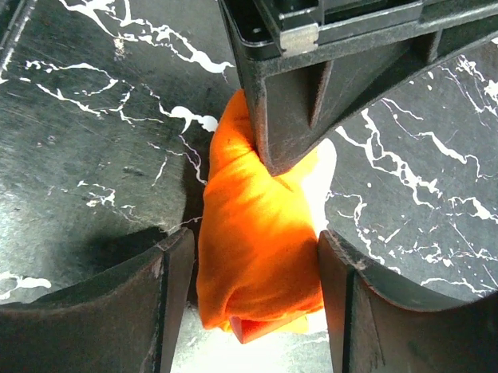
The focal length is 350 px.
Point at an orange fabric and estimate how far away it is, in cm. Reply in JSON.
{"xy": [258, 290], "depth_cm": 13.8}
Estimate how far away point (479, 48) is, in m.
0.328
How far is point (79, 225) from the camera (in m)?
0.151
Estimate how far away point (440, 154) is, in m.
0.283
